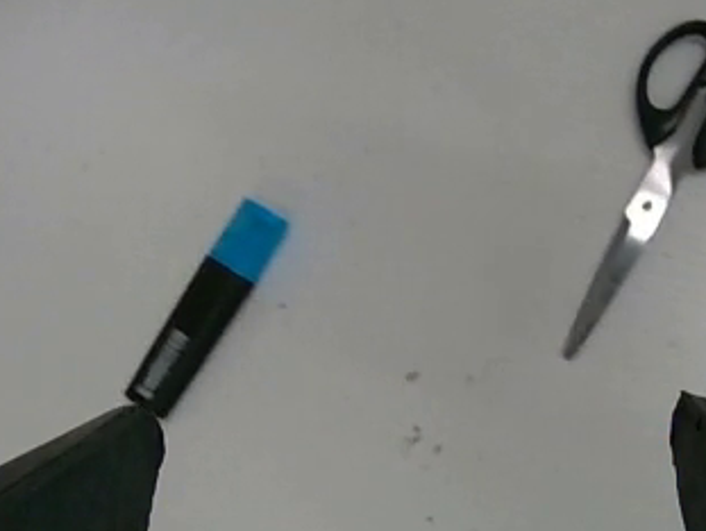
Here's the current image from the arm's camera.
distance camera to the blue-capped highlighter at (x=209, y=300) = 405 mm
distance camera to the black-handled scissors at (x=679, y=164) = 367 mm
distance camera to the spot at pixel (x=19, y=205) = 475 mm
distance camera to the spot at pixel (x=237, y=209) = 417 mm
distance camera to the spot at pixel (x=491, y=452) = 357 mm
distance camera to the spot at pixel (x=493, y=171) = 396 mm
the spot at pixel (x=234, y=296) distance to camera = 405 mm
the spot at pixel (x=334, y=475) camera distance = 375 mm
